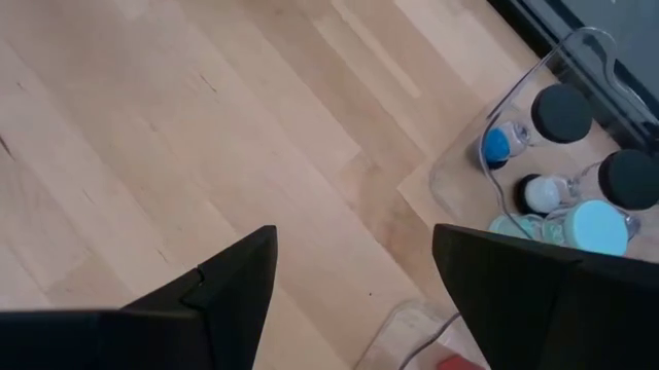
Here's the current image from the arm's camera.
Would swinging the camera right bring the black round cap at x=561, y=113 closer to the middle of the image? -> Yes
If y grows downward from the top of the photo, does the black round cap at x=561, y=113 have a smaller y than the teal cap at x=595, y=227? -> Yes
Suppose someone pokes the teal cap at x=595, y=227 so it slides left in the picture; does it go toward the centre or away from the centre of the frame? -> Toward the centre
